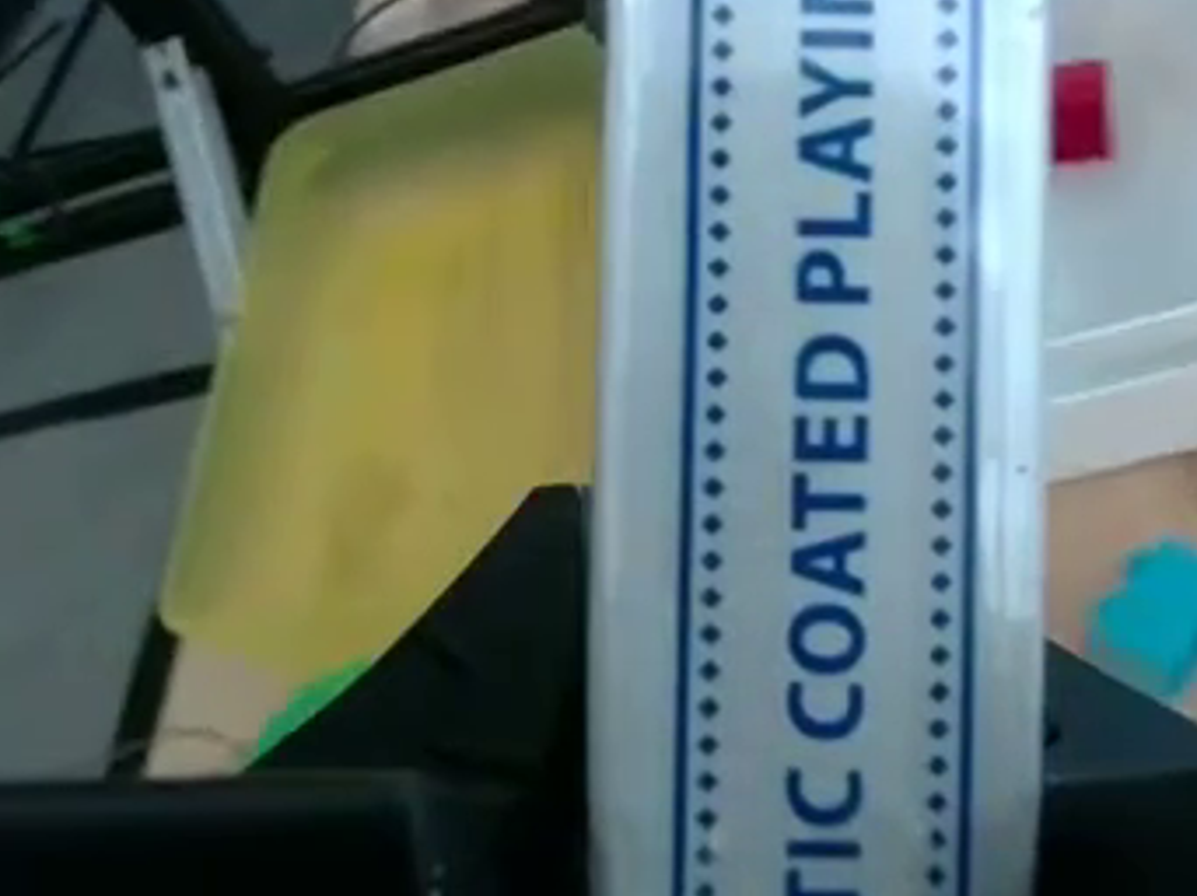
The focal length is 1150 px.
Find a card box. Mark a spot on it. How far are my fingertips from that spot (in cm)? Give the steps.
Where the fingertips would meet: at (698, 548), depth ≈ 10.9 cm
Card box: at (820, 330), depth ≈ 5.7 cm
Forward = object depth − fingertip depth = 5.7 − 10.9 = -5.2 cm
Right of the fingertips ≈ 0.1 cm
Down from the fingertips ≈ -2.0 cm
Total distance = √(forward² + right² + down²) = √((-5.2)² + 0.1² + (-2.0)²) = 5.6 cm
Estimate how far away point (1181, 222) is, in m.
0.388
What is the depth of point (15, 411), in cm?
211.0
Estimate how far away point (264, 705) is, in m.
0.423
